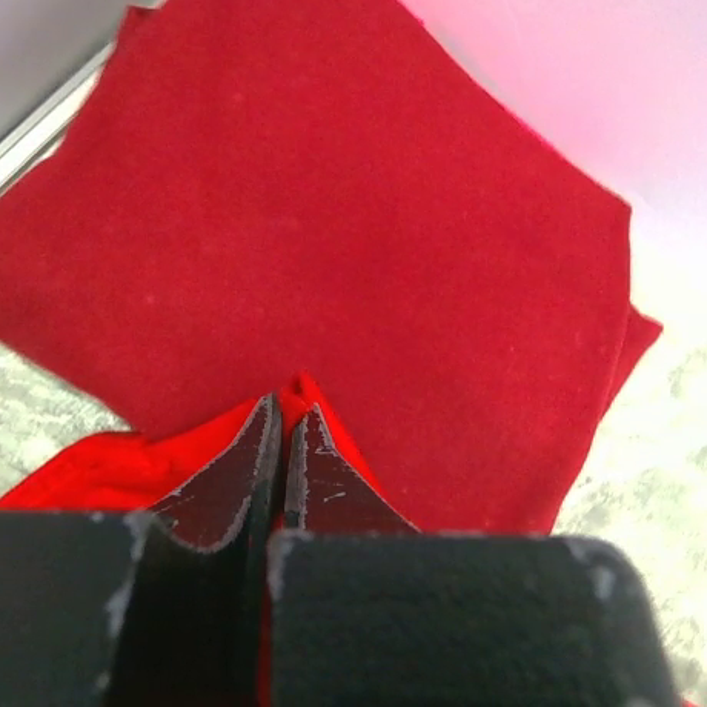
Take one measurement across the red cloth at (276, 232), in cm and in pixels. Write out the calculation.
Real size ≈ 24.5 cm
Opposite edges: (97, 88), (575, 473)
Size in the image = √((575 - 97)² + (473 - 88)²) = 614 px
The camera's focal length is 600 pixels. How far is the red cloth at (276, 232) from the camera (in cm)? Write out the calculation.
Distance from the camera = focal length · real size / size in the image = 600 · 24.5 / 614 = 23.9 cm
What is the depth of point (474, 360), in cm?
24.6
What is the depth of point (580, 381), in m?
0.257
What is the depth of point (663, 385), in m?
0.370
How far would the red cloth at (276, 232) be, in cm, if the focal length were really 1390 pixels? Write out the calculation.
Distance from the camera = focal length · real size / size in the image = 1390 · 24.5 / 614 = 55.5 cm
